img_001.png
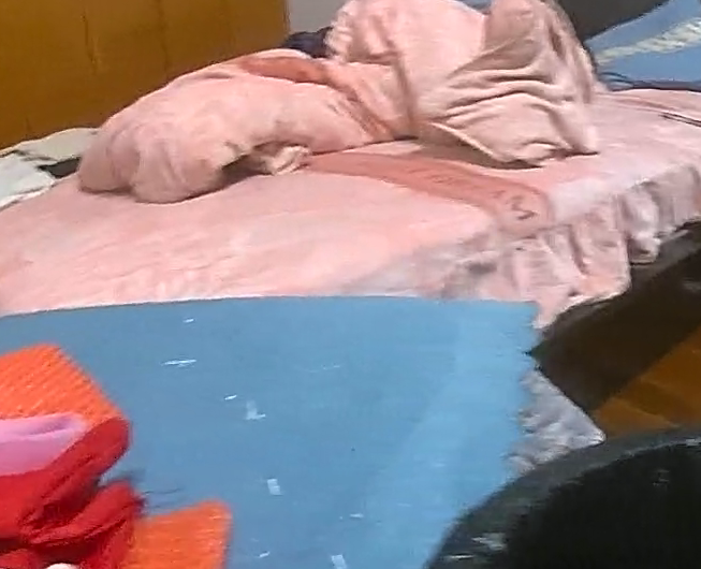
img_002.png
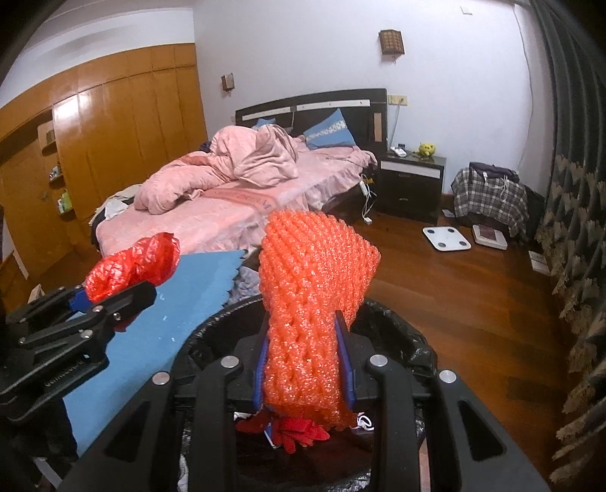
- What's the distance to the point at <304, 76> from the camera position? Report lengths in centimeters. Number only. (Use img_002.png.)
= 182.7
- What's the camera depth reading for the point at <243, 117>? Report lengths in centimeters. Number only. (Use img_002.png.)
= 250.4
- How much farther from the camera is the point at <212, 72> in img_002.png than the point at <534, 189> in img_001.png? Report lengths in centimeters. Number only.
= 141.3
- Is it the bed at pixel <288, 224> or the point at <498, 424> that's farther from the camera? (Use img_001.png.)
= bed at pixel <288, 224>
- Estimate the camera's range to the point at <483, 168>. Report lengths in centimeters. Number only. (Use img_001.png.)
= 109.2
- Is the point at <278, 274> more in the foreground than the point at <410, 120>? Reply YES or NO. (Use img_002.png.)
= YES
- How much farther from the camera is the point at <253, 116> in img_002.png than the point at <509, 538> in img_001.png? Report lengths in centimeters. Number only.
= 217.4
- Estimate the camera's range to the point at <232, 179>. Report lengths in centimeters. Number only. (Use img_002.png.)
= 130.5
